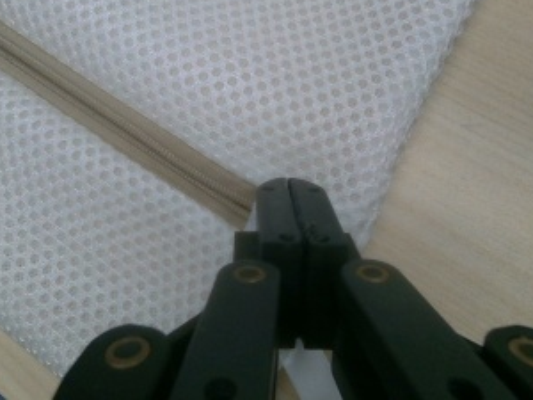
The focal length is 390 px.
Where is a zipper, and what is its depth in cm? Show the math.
Location: (80, 98)
Edges: (55, 108), (77, 73)
Size in pixels = √((77 - 55)² + (108 - 73)²) = 41 px
Real size ≈ 1.5 cm
Distance from the camera = focal length × real size / size in pixels = 390 × 1.5 / 41 = 14.3 cm
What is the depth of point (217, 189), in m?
0.11
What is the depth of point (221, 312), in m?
0.06
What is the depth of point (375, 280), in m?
0.07
